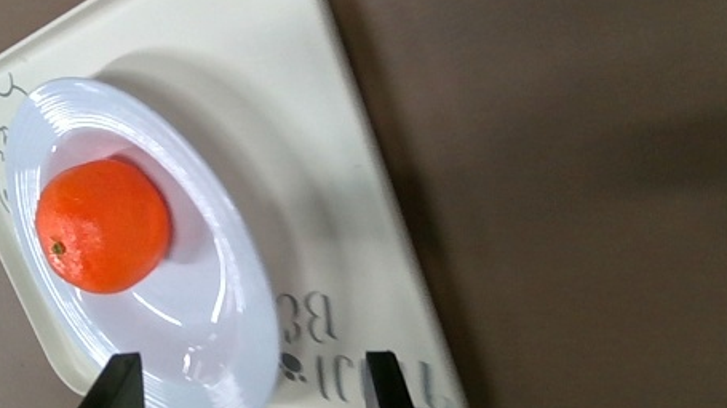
Input: Would you say the orange seen at column 101, row 213 is wider than 5 cm?
Output: yes
Input: As seen in the photo, which lies farther from the camera: the plate seen at column 200, row 317 or the orange seen at column 101, row 213?
Output: plate
